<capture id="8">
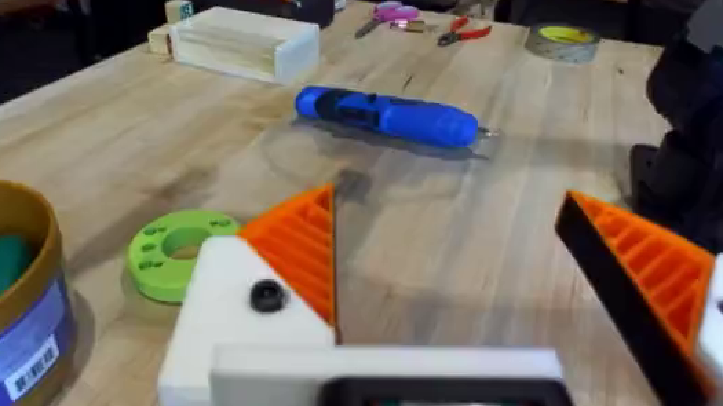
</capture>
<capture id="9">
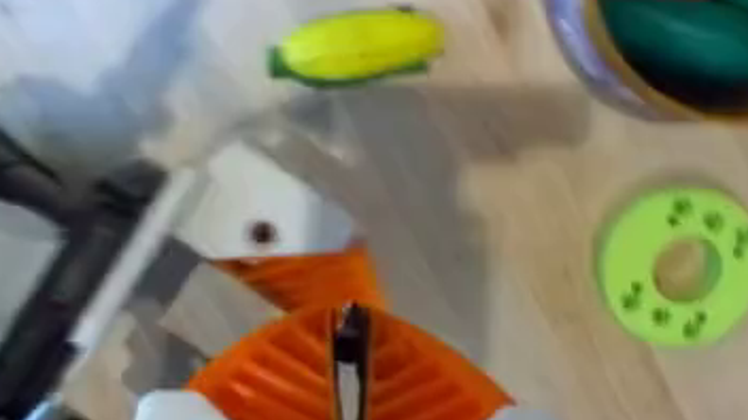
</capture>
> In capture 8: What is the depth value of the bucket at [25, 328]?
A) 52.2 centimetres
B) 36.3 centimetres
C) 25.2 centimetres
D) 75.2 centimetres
C
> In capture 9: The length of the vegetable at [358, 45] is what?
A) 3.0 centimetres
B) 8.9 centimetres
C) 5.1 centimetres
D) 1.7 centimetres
B
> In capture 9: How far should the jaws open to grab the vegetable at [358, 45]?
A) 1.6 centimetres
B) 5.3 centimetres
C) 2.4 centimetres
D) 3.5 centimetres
D
